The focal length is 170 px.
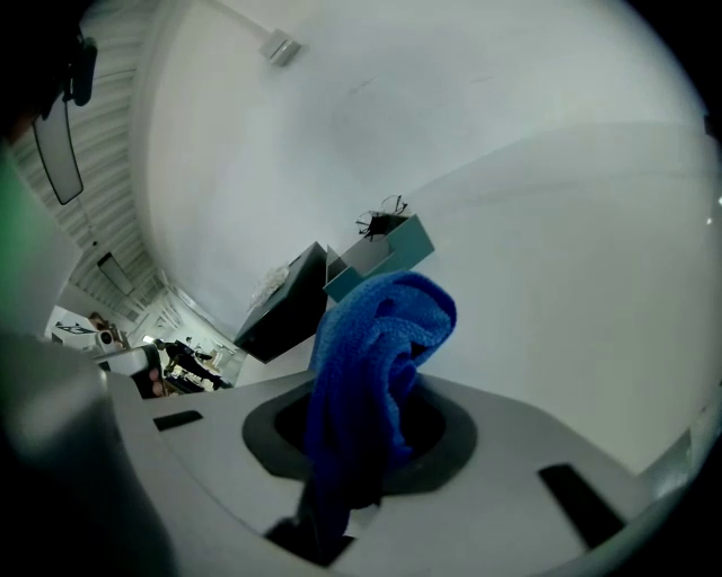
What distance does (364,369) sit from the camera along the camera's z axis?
64mm

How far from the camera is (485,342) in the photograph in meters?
0.092

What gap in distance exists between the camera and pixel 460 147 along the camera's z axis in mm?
305

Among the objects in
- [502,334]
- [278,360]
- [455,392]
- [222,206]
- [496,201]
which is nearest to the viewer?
[455,392]

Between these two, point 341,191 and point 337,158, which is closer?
point 337,158

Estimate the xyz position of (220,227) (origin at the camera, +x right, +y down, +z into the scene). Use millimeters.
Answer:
(-750, -324, 724)

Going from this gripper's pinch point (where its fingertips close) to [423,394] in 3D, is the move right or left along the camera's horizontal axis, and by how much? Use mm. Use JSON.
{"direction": "right", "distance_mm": 36}

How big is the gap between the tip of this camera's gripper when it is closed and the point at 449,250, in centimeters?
15.7

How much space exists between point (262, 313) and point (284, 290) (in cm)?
4.9

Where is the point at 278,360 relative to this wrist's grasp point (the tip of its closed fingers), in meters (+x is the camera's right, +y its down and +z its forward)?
(-0.128, 0.065, 0.141)

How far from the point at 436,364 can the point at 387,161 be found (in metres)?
0.476

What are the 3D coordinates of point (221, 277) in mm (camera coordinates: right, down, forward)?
(-1072, -76, 1089)

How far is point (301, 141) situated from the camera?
387mm

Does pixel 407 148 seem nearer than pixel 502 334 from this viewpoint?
No

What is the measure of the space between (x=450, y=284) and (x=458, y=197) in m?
0.194

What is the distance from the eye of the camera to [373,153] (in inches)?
14.86

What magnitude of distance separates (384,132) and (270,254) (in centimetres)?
69.0

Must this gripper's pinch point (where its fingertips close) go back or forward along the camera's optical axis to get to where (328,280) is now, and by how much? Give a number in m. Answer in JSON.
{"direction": "forward", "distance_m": 0.102}

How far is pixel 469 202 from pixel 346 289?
0.725 feet

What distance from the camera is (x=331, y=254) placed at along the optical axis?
1.148 feet

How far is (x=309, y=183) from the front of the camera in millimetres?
477

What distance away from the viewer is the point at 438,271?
16.5cm

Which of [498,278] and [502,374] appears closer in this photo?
[502,374]

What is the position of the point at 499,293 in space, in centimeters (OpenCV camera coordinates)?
(10.3, 0.4, 10.6)

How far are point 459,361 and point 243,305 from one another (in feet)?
5.105

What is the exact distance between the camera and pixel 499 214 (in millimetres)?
157

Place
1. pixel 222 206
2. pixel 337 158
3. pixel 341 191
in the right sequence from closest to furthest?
pixel 337 158 < pixel 341 191 < pixel 222 206
